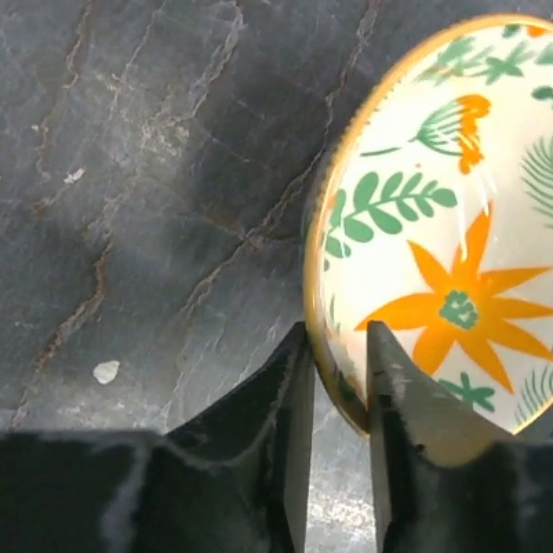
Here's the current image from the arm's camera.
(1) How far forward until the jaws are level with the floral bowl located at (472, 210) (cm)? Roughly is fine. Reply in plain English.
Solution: In the pointing direction, the distance still to close between the jaws and the floral bowl located at (472, 210) is 5 centimetres.
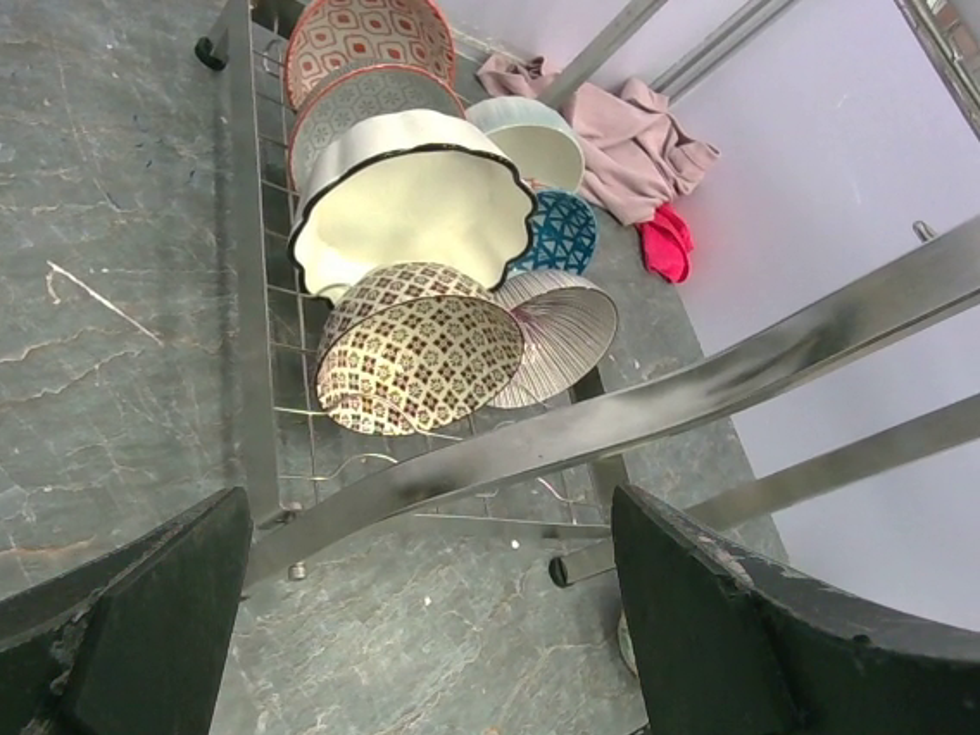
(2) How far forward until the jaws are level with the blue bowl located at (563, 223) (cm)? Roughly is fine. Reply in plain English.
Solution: In the pointing direction, the distance still to close between the jaws and the blue bowl located at (563, 223) is 32 centimetres.
